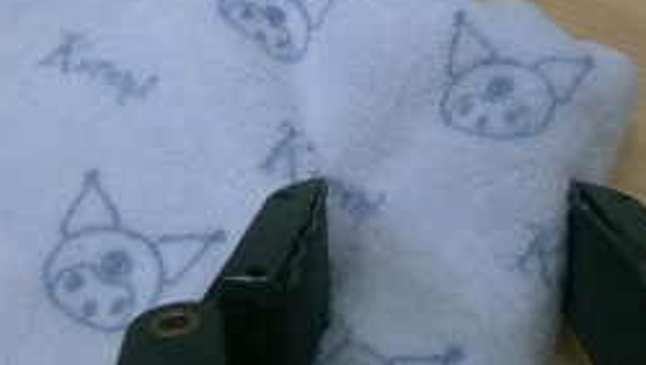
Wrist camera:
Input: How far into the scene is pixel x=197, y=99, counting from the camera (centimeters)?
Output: Somewhere near 11.1 centimeters.
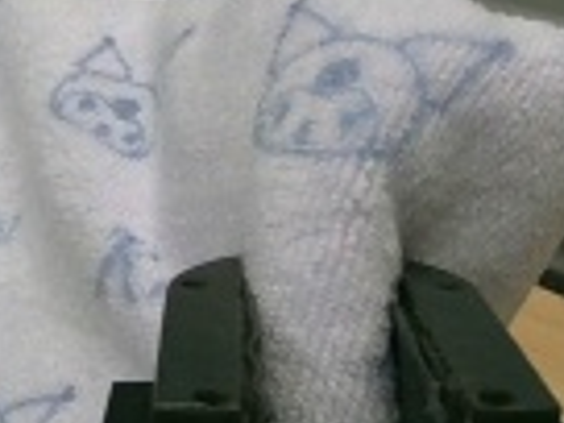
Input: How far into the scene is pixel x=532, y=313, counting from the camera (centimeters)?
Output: Somewhere near 50.1 centimeters.
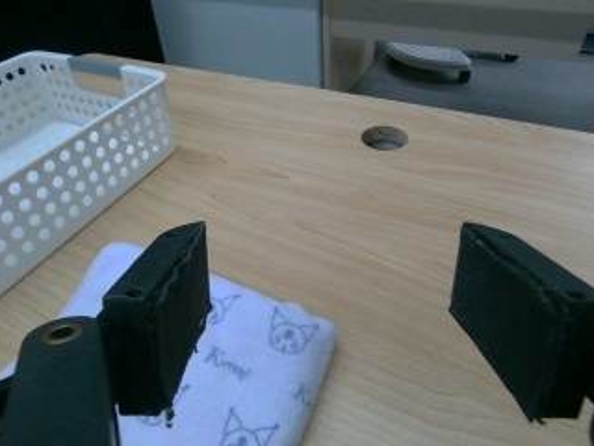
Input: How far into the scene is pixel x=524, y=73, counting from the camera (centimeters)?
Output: Somewhere near 178.5 centimeters.
